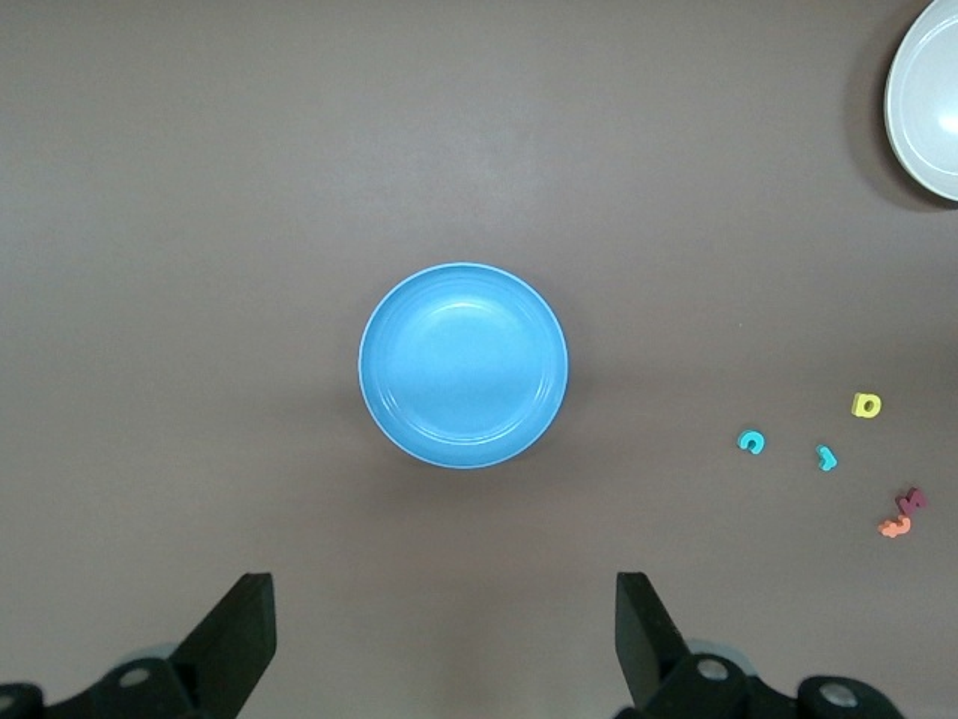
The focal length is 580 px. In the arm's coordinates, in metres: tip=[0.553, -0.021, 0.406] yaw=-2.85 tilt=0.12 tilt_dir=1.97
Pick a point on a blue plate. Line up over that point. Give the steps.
Blue plate: at (464, 358)
Spot straight below the gripper: (467, 345)
Offset right in the picture ≈ -0.003 m
Offset up in the picture ≈ -0.013 m
Picture right, in the arm's axes = (cos(yaw), sin(yaw)) = (cos(-2.85), sin(-2.85)) = (-0.958, -0.287)
Picture up, in the arm's axes = (-sin(yaw), cos(yaw)) = (0.287, -0.958)
Move = offset right × picture right + offset up × picture up = -0.003 × (-0.958, -0.287) + (-0.013) × (0.287, -0.958) = (-0.001, 0.013) m
New position = tip + move = (0.553, -0.021) + (-0.001, 0.013) = (0.552, -0.008) m
Length of the move = √((-0.001)² + 0.013²) = 0.013 m
Lined up before the move (within 0.02 m)? 0.013 < 0.02, so yes
